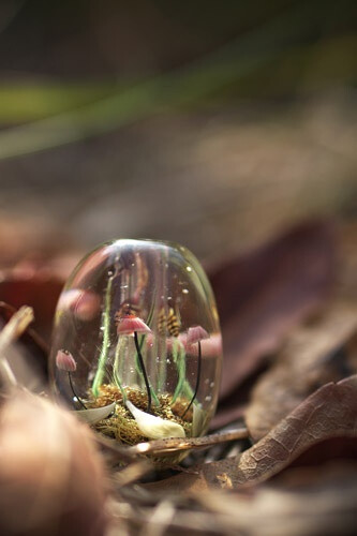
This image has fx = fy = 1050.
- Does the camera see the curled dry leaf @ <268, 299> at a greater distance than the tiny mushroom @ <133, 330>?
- yes
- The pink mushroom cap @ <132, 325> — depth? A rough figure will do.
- 18 cm
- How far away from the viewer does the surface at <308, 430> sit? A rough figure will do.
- 18 cm
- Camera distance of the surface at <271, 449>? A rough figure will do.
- 18 cm
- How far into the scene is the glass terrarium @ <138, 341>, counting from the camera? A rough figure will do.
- 18 cm
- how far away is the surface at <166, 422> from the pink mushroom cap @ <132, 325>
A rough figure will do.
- 2 cm
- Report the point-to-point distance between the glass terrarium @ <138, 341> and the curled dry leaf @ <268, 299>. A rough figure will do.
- 8 cm
